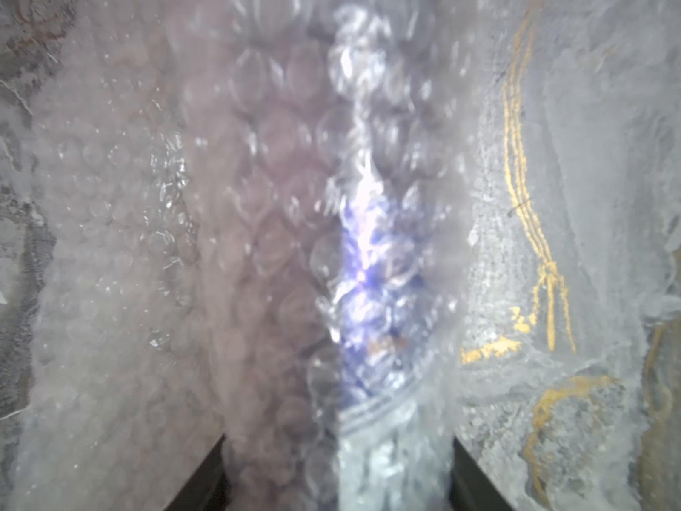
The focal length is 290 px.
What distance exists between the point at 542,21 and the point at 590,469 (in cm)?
15.9

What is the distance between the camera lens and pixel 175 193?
0.393ft

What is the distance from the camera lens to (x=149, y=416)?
0.387 feet

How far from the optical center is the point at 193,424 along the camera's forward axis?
0.116 meters

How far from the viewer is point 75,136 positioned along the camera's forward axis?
0.124 meters

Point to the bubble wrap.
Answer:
(270, 222)

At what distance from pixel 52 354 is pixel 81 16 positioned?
139 millimetres

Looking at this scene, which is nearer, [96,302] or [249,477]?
[249,477]

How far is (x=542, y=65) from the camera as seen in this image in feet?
0.367

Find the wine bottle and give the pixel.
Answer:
(377, 283)

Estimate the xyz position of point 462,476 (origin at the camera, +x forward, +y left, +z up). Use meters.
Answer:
(0.065, -0.028, -0.048)

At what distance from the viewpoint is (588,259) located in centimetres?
10.8

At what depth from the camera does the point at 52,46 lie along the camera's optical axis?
0.125 metres

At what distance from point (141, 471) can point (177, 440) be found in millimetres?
21

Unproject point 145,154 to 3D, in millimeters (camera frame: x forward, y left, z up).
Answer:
(121, 83, 40)

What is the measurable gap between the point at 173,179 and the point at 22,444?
128 millimetres

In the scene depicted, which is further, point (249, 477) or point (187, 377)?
point (187, 377)

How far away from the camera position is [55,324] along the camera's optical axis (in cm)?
12.2
